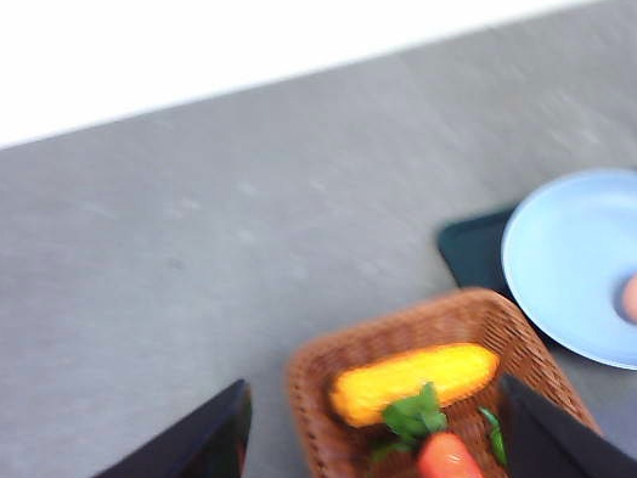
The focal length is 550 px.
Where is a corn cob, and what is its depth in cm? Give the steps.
Pixel: (460, 369)
Opposite edges: (331, 402), (497, 360)
Size in pixels = √((497 - 331)² + (402 - 360)²) = 171 px
Real size ≈ 14.0 cm
Depth = focal length × real size / size in pixels = 550 × 14.0 / 171 = 45.0 cm
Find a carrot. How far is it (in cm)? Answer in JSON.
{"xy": [446, 465], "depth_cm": 39.3}
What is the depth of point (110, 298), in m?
0.565
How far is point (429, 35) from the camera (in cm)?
84.2
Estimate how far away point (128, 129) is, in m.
0.744
